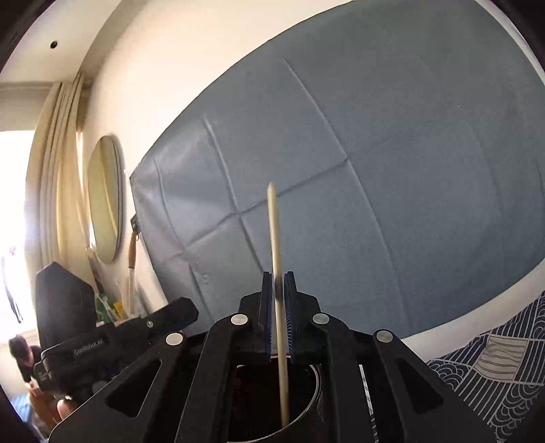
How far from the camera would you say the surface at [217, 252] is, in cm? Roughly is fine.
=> 41 cm or so.
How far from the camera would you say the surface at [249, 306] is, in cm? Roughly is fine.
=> 9 cm or so.
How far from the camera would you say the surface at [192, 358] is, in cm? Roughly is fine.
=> 7 cm or so.
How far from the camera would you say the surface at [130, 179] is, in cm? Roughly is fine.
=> 57 cm or so.
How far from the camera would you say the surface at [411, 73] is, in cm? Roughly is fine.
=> 20 cm or so.
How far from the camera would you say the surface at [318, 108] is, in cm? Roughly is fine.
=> 29 cm or so.
